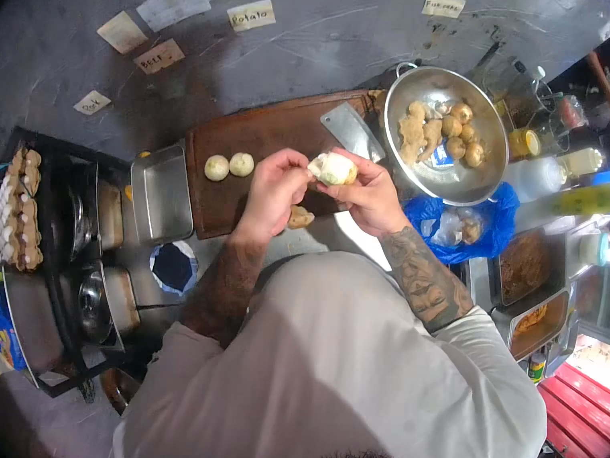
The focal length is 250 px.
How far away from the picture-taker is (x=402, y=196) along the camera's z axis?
57.9 cm

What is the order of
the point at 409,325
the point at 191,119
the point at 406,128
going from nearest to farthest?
the point at 409,325 → the point at 406,128 → the point at 191,119

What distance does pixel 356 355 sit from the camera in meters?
0.24

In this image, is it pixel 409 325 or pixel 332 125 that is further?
pixel 332 125

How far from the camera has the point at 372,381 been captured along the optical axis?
0.671 feet

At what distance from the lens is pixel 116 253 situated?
0.65 metres

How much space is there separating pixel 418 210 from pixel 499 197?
0.22 meters

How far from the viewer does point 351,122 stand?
0.56 m

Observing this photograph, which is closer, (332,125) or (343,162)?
(343,162)

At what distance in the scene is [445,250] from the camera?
0.54m

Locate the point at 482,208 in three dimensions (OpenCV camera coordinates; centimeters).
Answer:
(47.3, -5.1, 52.9)

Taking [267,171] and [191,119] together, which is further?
[191,119]

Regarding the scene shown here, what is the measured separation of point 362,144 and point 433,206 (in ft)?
0.72

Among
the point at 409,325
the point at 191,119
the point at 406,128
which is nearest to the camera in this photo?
the point at 409,325

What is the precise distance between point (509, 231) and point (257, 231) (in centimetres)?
58.4

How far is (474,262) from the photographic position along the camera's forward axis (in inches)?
23.17

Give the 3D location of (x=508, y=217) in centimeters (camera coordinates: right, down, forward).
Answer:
(48.4, -2.5, 43.8)

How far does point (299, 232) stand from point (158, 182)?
1.408ft

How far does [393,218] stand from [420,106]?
1.198 ft

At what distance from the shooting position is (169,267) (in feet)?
2.03

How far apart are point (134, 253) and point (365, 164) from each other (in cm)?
70.3

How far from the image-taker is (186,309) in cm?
32.5

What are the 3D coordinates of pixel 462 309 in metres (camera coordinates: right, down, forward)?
(0.251, 0.131, 0.321)
